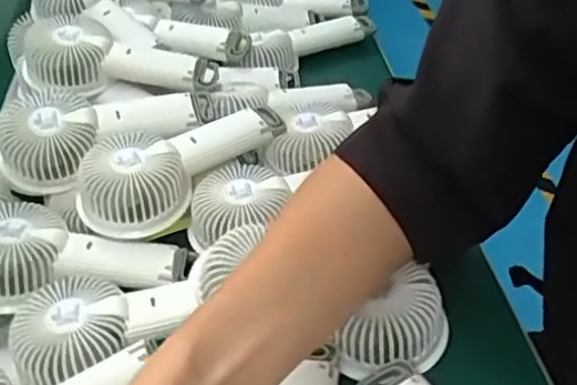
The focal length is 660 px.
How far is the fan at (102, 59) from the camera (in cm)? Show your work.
Opposite edges: (22, 45), (219, 77)
Real size: about 19.3 cm
Size in the image = sqrt((219 - 22)^2 + (77 - 45)^2) = 200 px
Depth = focal length * real size / size in the image = 660 * 19.3 / 200 = 63.7 cm
